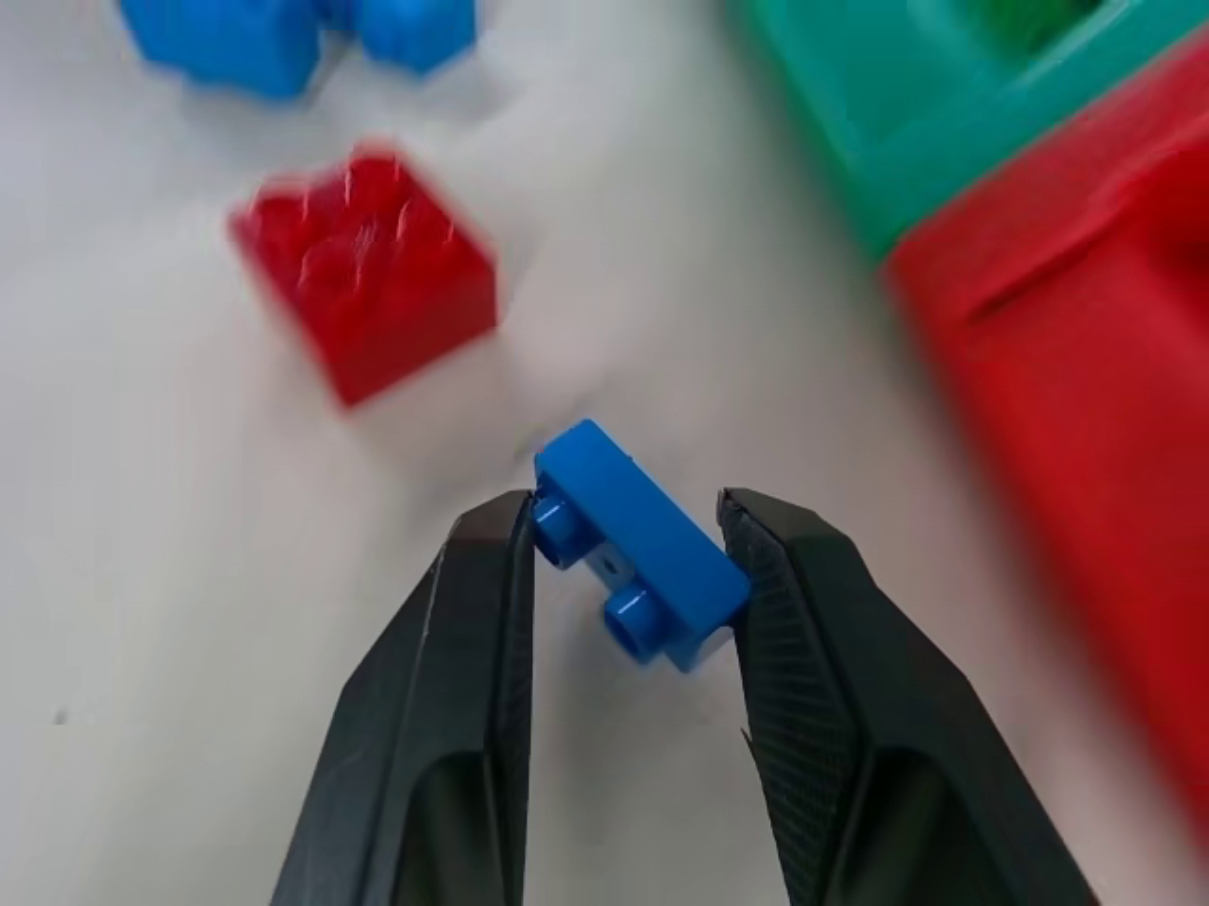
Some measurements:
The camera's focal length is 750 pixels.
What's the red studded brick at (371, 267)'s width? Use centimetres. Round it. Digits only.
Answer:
3
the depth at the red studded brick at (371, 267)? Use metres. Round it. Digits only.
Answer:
0.11
